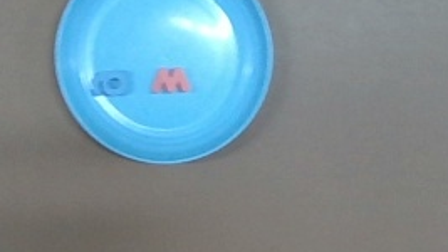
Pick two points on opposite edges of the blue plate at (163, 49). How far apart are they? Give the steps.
Actual size ≈ 19.9 cm
Opposite edges: (56, 55), (272, 55)
Size in pixels = 272 − 56 = 216 px
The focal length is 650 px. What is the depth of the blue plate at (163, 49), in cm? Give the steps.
Depth = focal length × actual size / size in pixels = 650 × 19.9 / 216 = 59.9 cm
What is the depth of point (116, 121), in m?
0.616
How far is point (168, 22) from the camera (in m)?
0.612
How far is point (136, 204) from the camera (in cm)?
63.6
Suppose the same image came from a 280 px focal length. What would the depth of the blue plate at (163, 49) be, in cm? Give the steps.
Depth = focal length × actual size / size in pixels = 280 × 19.9 / 216 = 25.8 cm
